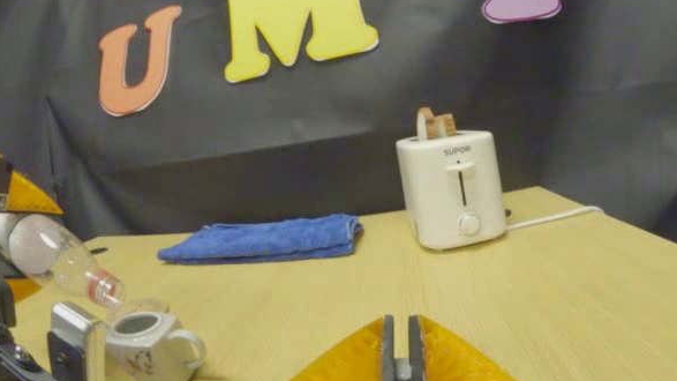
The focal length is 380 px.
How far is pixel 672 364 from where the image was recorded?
5.46 inches

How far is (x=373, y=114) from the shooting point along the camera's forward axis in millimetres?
716

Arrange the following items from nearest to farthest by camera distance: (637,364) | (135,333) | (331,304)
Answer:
(637,364) → (135,333) → (331,304)

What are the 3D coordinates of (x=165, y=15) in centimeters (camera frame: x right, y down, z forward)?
(-50.5, -51.7, 83.6)

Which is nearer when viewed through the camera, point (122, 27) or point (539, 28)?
point (539, 28)

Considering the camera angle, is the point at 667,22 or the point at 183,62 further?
the point at 183,62

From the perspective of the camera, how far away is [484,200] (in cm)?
46.9

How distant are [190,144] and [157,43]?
346 millimetres

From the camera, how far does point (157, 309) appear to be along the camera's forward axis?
1.348 ft

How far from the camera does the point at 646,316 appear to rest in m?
0.202

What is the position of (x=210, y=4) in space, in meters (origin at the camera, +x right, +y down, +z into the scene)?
(-0.353, -0.520, 0.797)

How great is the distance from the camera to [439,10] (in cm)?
62.2

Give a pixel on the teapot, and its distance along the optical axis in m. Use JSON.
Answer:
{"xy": [156, 335], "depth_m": 0.227}

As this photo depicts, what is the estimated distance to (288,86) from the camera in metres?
0.761

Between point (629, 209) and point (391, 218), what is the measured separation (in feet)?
1.644

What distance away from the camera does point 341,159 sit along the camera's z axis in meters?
0.755

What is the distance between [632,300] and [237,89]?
2.733ft

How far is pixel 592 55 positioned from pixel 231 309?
77.8cm
